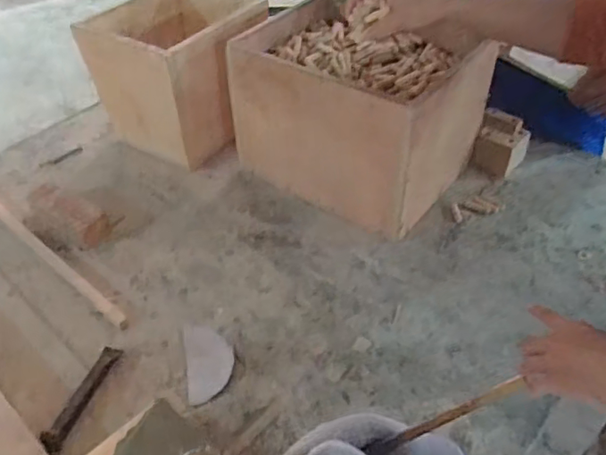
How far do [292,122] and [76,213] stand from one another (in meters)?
0.37

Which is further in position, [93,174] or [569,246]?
[93,174]

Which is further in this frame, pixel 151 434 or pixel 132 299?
pixel 132 299

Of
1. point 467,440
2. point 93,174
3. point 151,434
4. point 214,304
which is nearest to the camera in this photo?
point 151,434

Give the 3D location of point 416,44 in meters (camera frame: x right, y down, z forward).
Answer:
(0.183, -0.296, 0.924)

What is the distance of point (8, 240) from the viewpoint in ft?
2.91

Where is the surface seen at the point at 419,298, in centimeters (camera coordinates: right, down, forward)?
(16.1, 9.7, 78.3)

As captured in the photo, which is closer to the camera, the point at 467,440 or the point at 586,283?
the point at 467,440

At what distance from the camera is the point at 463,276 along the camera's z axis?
0.82m

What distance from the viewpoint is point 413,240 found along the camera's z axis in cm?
88.0

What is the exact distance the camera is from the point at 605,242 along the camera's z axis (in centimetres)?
86.5

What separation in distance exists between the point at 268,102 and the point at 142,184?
0.930 feet

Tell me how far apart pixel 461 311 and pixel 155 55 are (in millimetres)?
585

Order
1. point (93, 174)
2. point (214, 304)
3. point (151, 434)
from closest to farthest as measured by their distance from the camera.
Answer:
point (151, 434), point (214, 304), point (93, 174)

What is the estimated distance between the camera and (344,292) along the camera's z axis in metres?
0.80

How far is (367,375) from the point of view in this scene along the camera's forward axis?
27.64 inches

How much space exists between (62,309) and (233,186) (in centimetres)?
36.0

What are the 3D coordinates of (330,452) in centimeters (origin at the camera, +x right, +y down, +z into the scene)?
(1.1, 9.2, 22.9)

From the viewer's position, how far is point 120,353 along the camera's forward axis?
71.0 centimetres

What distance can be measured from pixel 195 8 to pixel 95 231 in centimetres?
52.6

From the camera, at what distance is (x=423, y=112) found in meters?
0.74

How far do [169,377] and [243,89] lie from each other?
1.513 ft

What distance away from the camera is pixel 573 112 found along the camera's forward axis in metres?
0.98
